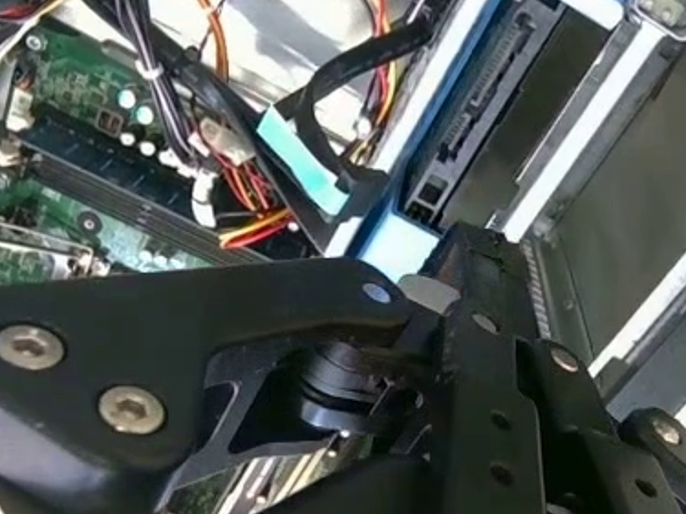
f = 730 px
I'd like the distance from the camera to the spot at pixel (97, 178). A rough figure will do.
approx. 13 in
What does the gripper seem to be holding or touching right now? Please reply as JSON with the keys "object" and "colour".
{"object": "drive carrier", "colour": "blue"}
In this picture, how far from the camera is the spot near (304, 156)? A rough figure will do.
approx. 7 in
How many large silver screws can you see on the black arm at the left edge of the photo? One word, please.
Two
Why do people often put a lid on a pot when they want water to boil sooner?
The lid traps heat and steam, so the water warms up faster.
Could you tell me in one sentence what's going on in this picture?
A black robotic gripper is reaching into an open computer case, with a green circuit board, bundles of coloured wires and a blue drive carrier in view.
